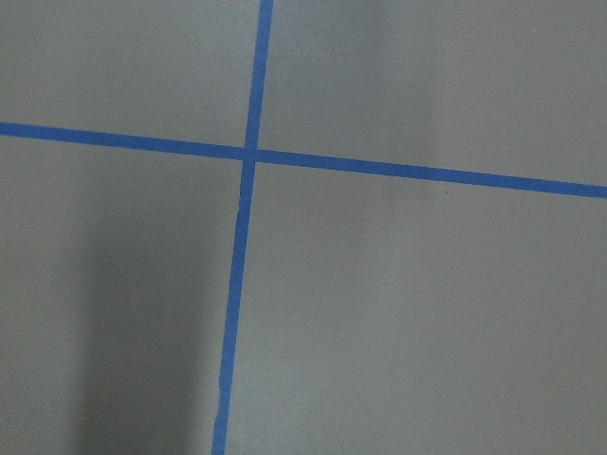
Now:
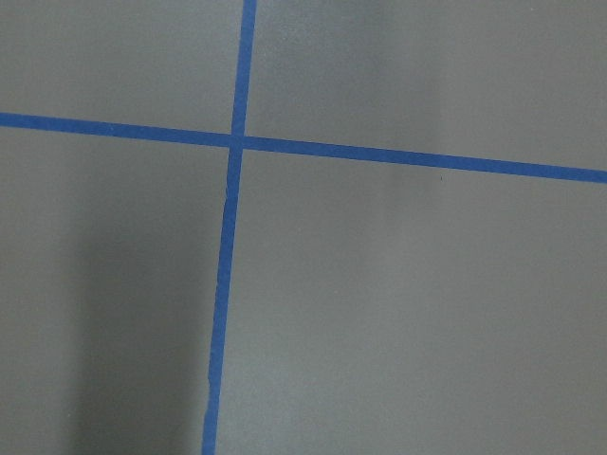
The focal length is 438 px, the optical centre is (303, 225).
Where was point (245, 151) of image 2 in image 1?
[258, 164]
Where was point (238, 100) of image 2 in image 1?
[252, 114]
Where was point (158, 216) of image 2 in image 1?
[173, 226]
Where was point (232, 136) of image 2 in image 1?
[246, 150]
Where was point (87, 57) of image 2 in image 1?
[106, 71]
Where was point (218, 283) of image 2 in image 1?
[230, 292]
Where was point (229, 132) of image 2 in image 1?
[242, 145]
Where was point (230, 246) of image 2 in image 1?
[242, 256]
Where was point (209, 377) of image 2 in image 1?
[219, 383]
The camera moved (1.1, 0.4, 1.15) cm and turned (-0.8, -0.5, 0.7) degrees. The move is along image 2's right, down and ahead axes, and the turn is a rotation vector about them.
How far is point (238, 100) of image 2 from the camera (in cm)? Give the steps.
Same point in image 1: (252, 114)
Lens distortion: small
Corrected for the turn = (252, 114) rotated by (0.8, 0.5, -0.7) degrees = (254, 108)
Parallax in x = 254 − 238 = 16 px
Pixels from centre = 254 − 303 = -49 px
Depth = (focal length × move right − pixels from centre × move ahead) / parallax = (438 × 1.1 − (-49) × 1.15) / 16 = (481.8 − (-56.35)) / 16 = 538.15 / 16 = 33.6 cm
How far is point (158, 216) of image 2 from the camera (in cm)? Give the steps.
Same point in image 1: (173, 226)
Lens distortion: small
Corrected for the turn = (173, 226) rotated by (0.8, 0.5, -0.7) degrees = (177, 221)
Parallax in x = 177 − 158 = 19 px
Pixels from centre = 177 − 303 = -126 px
Depth = (focal length × move right − pixels from centre × move ahead) / parallax = (438 × 1.1 − (-126) × 1.15) / 19 = (481.8 − (-144.9)) / 19 = 626.7 / 19 = 33.0 cm
